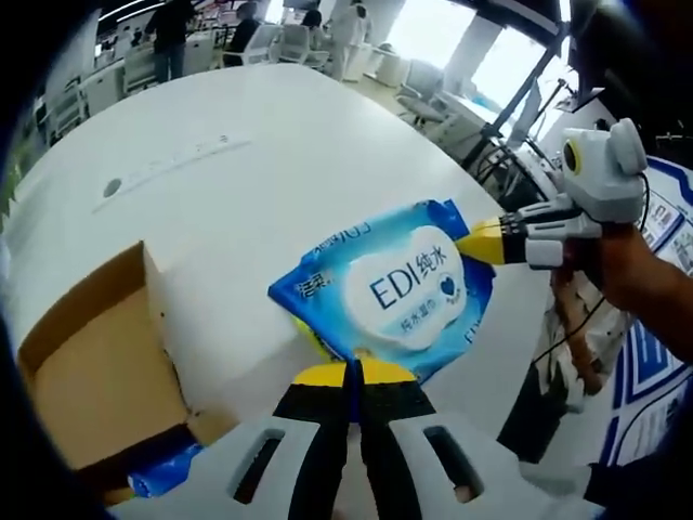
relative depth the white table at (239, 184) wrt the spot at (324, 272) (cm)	13.6
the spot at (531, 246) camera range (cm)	12.9
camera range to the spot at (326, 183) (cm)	31.0
